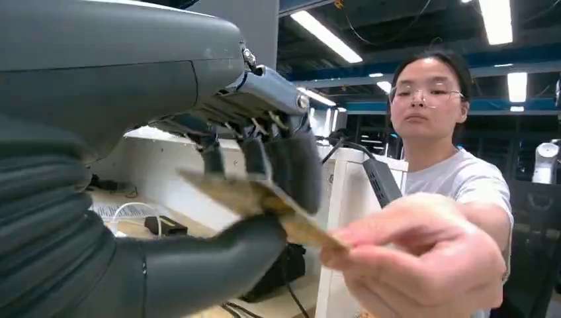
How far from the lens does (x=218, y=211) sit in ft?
2.290

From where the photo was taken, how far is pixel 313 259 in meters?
0.501

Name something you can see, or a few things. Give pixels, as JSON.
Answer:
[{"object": "card", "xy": [265, 202]}]

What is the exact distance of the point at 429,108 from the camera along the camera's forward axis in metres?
0.603
